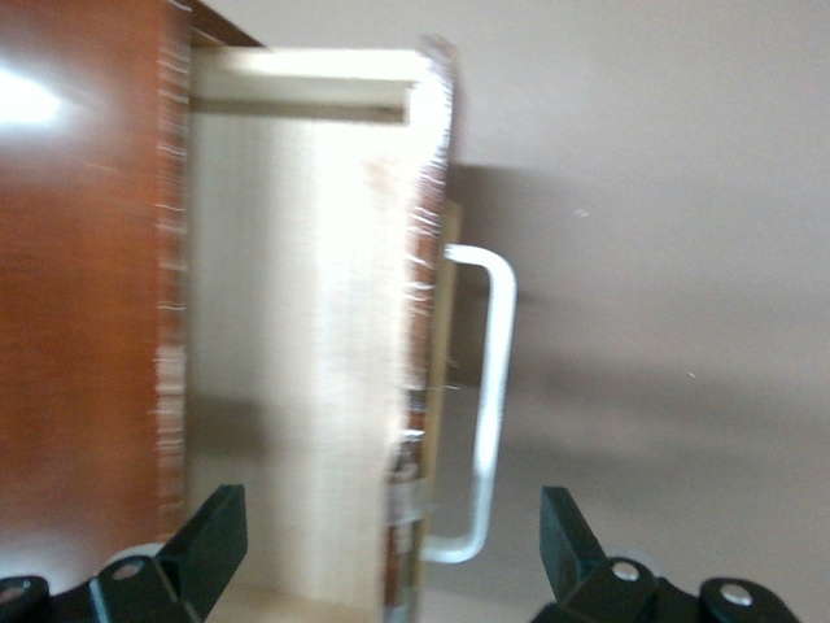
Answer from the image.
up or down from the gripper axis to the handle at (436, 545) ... down
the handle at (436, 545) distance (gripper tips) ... 13 centimetres
